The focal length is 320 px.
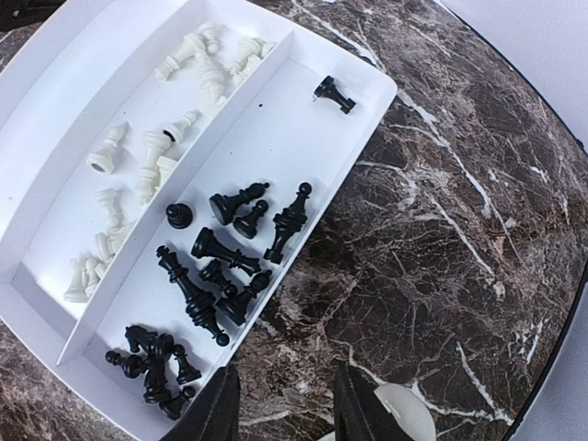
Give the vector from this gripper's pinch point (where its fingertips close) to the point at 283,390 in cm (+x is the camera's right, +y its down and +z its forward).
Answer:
(-0.2, 5.5, 8.6)

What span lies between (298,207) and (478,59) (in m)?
0.24

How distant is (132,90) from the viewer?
0.20 m

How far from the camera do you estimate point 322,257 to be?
0.641ft

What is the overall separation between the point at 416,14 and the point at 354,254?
0.786 feet

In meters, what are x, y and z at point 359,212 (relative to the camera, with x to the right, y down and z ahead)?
(0.048, -0.006, 0.202)

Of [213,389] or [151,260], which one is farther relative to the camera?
[151,260]

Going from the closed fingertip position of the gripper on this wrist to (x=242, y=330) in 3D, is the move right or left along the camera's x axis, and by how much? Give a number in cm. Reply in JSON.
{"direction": "left", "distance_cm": 2.4}

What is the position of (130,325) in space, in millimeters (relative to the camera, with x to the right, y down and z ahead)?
(-97, 65, 173)

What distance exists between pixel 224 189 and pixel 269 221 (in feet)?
0.11

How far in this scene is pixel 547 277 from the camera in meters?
0.21

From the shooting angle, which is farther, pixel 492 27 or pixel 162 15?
pixel 492 27

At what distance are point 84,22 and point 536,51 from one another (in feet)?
1.48

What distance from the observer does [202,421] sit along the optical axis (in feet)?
0.21

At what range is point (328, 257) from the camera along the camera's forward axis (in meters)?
0.20

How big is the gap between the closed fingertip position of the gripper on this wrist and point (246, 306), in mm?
86

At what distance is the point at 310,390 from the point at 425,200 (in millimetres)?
151

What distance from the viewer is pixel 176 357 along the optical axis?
169 millimetres

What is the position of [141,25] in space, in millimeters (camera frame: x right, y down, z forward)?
(-119, -163, 208)

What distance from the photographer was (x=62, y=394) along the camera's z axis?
161 mm

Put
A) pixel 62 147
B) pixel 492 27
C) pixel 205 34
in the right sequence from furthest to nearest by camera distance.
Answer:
pixel 492 27 → pixel 205 34 → pixel 62 147

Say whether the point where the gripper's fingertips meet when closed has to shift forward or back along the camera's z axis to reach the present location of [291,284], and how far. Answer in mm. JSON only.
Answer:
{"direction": "forward", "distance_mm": 97}

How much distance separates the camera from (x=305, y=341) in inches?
7.32

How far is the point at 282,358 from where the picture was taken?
0.600ft

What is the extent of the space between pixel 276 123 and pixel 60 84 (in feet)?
0.60

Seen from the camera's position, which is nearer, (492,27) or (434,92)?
(434,92)

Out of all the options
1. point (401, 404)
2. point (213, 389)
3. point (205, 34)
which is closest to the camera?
point (213, 389)
